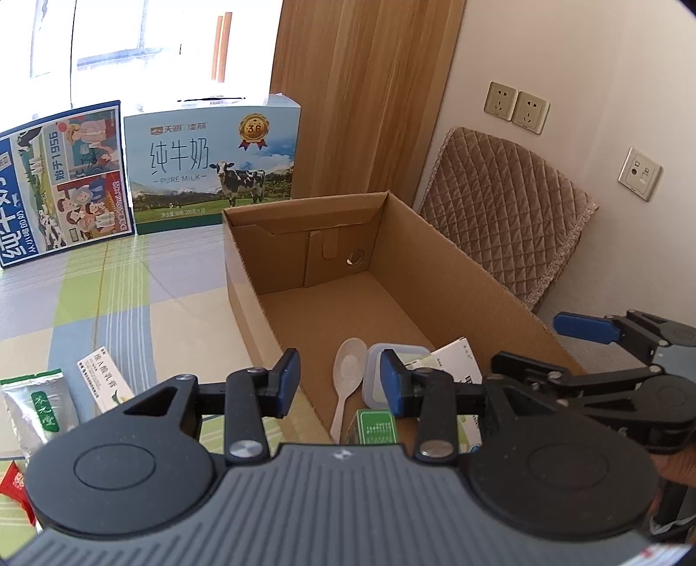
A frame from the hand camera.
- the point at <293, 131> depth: 47.1 cm.
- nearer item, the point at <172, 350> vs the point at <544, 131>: The point at <172, 350>.
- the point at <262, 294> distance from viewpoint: 40.7 cm.
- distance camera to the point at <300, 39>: 49.7 cm.
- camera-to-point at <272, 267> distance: 38.7 cm.
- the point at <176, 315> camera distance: 35.6 cm.
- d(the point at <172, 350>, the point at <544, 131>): 81.2 cm.
